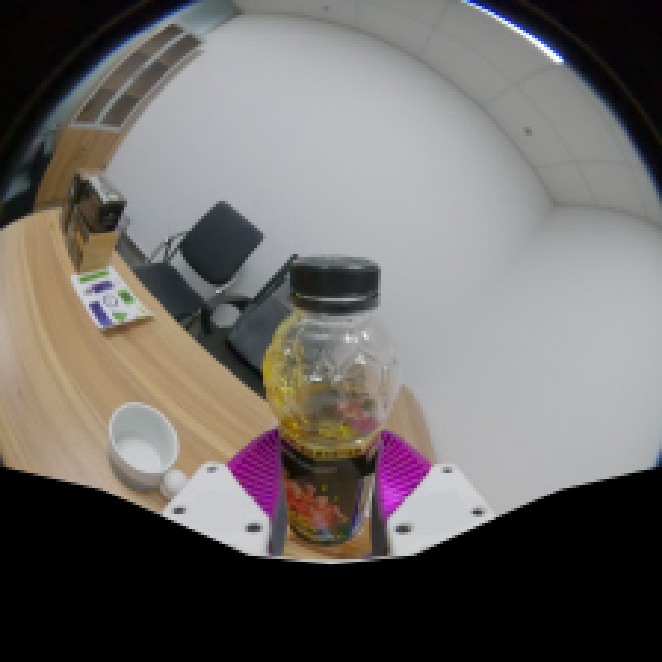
point 518,291-the white cup at 143,441 closer to camera: The white cup at 143,441.
direct distance point 447,234–the white cup at 143,441: 1.71 m.
estimated depth of point 465,323: 1.56 m.
point 509,273 depth value: 1.44 m.
point 465,323–point 509,273 distance: 0.50 m.
point 143,226 to point 518,291 straight line: 2.66 m.
